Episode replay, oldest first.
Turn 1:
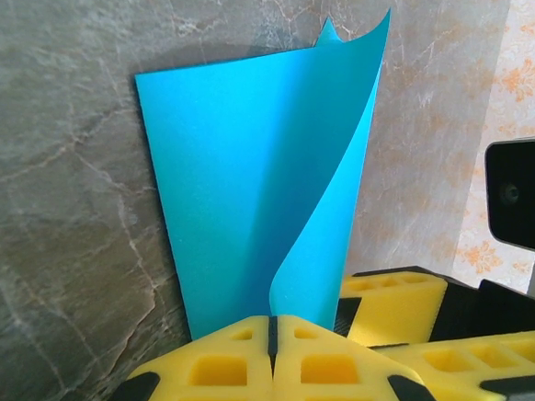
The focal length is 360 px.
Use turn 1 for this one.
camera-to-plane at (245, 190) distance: 0.089m
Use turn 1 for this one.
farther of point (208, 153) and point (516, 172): point (516, 172)
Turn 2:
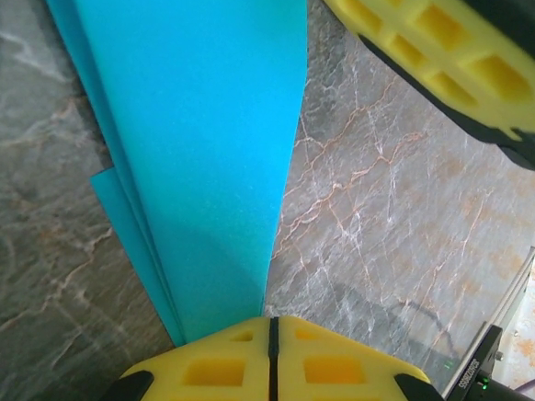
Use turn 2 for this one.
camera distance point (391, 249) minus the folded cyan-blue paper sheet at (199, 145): 0.077m
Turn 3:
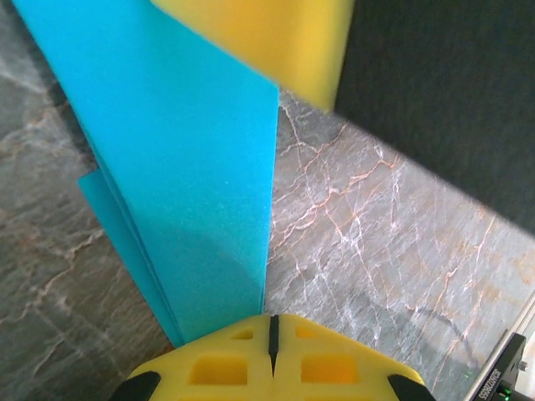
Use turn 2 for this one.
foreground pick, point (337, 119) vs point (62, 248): point (62, 248)
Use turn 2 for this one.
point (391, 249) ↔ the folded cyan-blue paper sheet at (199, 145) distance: 0.103m
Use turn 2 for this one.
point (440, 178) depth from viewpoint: 0.165m
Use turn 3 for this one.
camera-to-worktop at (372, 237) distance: 0.124m
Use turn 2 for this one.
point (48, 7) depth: 0.046m
